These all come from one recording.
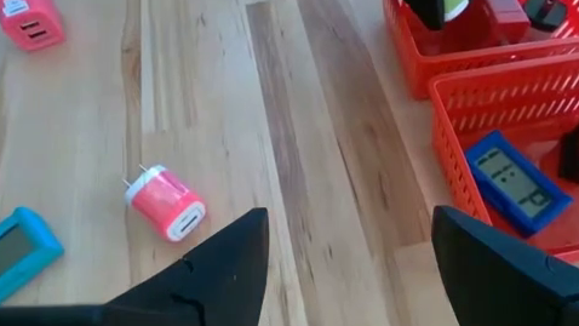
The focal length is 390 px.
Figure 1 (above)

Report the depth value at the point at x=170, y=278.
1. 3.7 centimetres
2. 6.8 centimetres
2.
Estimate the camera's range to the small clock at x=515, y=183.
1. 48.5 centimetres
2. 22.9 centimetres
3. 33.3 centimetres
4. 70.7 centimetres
2.
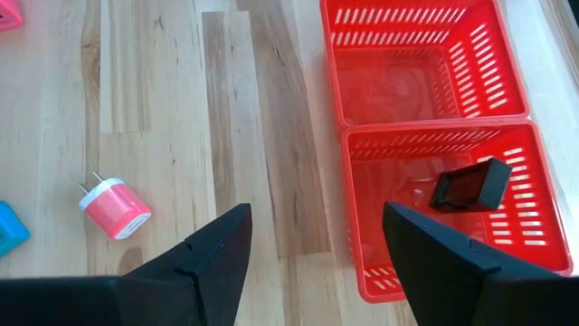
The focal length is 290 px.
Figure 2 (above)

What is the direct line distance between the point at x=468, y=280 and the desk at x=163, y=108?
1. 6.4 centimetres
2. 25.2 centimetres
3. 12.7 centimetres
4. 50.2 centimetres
2.
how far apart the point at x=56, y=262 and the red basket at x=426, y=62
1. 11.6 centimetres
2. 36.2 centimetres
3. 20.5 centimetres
2.
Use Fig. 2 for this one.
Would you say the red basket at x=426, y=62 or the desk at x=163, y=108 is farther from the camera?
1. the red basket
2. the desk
1.
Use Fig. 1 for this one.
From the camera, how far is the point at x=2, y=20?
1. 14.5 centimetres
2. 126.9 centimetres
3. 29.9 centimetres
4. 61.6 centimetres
3.
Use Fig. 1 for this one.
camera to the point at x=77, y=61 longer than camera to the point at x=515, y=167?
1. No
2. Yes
2.
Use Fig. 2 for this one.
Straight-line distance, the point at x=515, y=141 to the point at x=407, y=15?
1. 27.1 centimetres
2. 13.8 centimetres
2.
